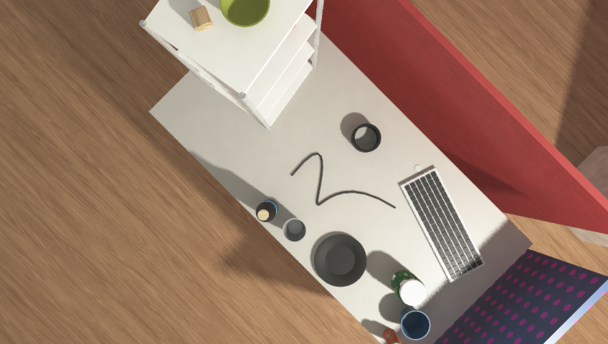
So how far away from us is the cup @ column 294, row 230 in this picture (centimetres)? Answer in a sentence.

The cup @ column 294, row 230 lies at roughly 155 cm from the camera.

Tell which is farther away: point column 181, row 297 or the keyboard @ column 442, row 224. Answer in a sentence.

Of point column 181, row 297 and the keyboard @ column 442, row 224, the more distant from the viewpoint is point column 181, row 297.

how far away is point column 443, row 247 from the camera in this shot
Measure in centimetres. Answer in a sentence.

From the lens, point column 443, row 247 is about 154 cm away.

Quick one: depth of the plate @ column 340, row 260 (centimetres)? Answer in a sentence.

The plate @ column 340, row 260 appears at a camera distance of 155 cm.

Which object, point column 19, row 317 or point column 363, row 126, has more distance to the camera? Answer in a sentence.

Seen from the camera, of point column 19, row 317 and point column 363, row 126 the further one is point column 19, row 317.

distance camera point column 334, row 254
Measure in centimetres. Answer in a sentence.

Relative to the camera, point column 334, row 254 sits at a depth of 155 cm.

